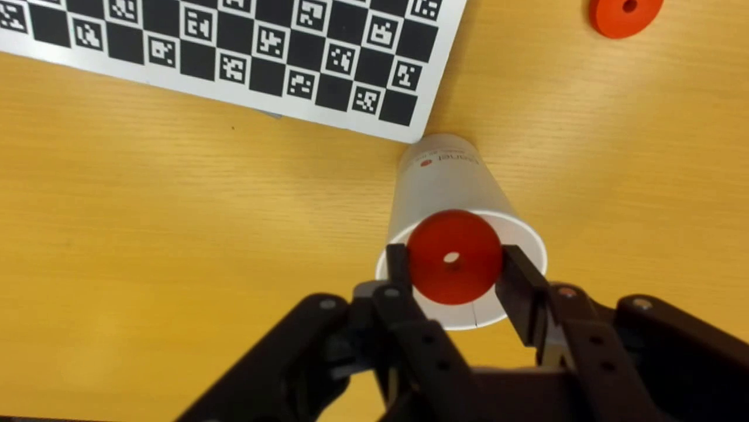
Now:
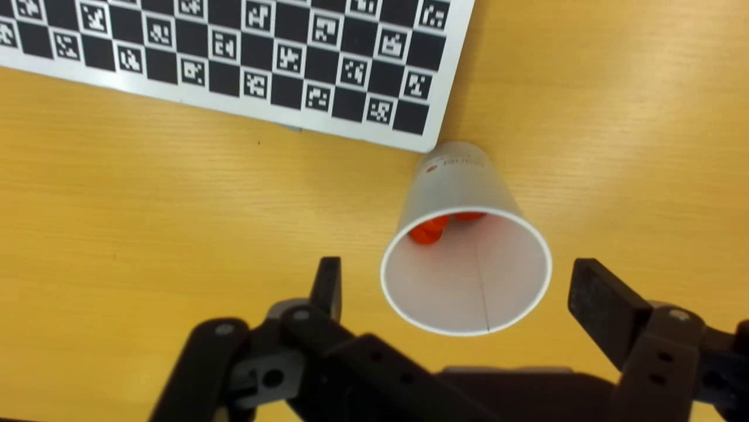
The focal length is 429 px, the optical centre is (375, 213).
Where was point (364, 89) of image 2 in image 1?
[350, 77]
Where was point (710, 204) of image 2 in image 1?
[670, 196]
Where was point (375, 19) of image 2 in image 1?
[366, 5]
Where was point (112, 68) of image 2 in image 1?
[67, 43]
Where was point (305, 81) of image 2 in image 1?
[288, 66]
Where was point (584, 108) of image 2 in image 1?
[566, 103]
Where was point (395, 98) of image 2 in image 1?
[383, 88]
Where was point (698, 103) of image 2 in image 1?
[670, 102]
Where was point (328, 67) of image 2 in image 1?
[313, 53]
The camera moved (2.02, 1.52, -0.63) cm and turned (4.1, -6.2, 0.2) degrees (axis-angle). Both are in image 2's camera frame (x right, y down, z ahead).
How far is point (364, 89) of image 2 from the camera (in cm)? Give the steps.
Match in image 1: (350, 77)
Lens distortion: small
Without the rotation = (350, 77) rotated by (-4.1, 6.2, -0.2) degrees = (396, 110)
Parallax in x = 396 - 364 = 32 px
Pixels from centre = 396 - 375 = 21 px
Depth = (focal length · move right - pixels from centre · move ahead) / parallax = (429 · 2.02 - 21 · (-0.63)) / 32 = (866.58 - (-13.23)) / 32 = 879.81 / 32 = 27.5 cm
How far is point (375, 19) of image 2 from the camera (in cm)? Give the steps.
Match in image 1: (366, 5)
Lens distortion: small
Without the rotation = (366, 5) rotated by (-4.1, 6.2, -0.2) degrees = (411, 41)
Parallax in x = 411 - 375 = 36 px
Pixels from centre = 411 - 375 = 36 px
Depth = (focal length · move right - pixels from centre · move ahead) / parallax = (429 · 2.02 - 36 · (-0.63)) / 36 = (866.58 - (-22.68)) / 36 = 889.26 / 36 = 24.7 cm
